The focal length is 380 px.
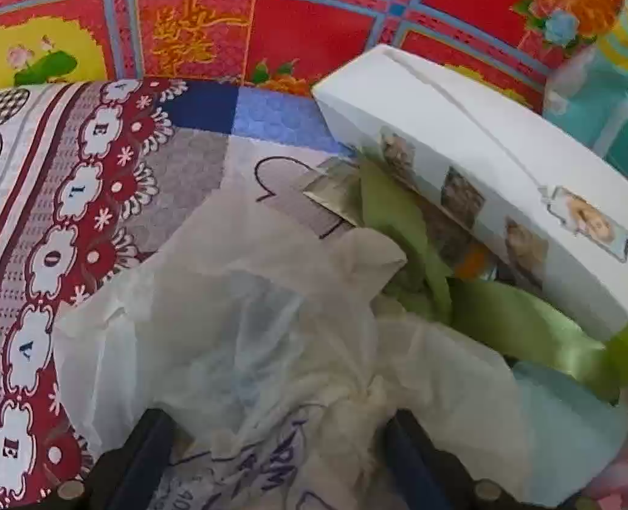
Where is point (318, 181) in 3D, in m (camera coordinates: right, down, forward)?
(0.002, -0.036, 0.178)

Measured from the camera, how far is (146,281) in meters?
0.101

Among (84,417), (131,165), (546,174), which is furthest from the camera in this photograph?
(131,165)

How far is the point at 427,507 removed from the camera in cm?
6.8

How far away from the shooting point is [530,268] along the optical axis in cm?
12.4

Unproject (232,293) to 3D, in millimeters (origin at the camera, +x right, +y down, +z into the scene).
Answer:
(-23, 11, 103)

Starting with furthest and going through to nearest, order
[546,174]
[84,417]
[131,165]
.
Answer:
[131,165], [546,174], [84,417]

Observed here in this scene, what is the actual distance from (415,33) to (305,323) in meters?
0.181

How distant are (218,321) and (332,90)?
5.02 inches

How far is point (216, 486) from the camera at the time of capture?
80 mm

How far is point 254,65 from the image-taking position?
20.8 cm

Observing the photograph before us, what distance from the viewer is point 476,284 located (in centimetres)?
13.3

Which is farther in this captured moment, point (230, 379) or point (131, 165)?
point (131, 165)

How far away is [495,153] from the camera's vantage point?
0.415ft

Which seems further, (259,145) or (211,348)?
(259,145)

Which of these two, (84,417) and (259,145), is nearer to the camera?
(84,417)

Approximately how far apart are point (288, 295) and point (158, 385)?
0.045 meters

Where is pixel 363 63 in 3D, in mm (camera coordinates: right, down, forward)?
(27, -100, 176)

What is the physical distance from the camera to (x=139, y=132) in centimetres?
17.1

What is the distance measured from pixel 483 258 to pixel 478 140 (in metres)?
0.056

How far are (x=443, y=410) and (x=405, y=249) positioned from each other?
68mm

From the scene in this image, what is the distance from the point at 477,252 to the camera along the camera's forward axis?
0.531 feet
